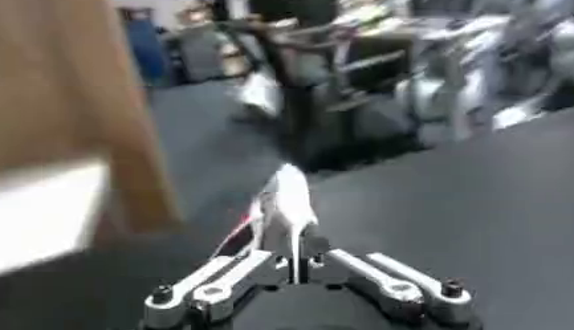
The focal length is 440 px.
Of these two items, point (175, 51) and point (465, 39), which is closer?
point (465, 39)

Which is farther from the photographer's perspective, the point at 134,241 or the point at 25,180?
the point at 25,180

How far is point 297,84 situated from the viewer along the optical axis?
177.7cm

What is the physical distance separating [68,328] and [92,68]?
812 millimetres

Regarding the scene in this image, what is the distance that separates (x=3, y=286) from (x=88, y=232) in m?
0.179

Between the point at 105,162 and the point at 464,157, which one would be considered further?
the point at 105,162

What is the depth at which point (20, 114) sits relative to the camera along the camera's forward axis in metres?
1.242

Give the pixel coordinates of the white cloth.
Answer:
[287,203]

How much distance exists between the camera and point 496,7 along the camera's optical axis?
195.6 cm

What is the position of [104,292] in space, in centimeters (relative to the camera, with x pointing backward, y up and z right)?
(-54.7, -15.8, -22.9)

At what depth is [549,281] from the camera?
0.415 meters

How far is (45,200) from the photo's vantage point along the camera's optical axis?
2.994 ft

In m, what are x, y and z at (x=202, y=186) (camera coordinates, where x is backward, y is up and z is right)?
(-2.806, -0.133, -0.546)

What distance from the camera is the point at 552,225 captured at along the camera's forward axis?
0.481 m

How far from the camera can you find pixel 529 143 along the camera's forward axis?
659 millimetres

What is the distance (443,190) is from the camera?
59.5 cm

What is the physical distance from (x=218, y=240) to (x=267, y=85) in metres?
3.204

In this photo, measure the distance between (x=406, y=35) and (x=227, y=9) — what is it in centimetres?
193.0
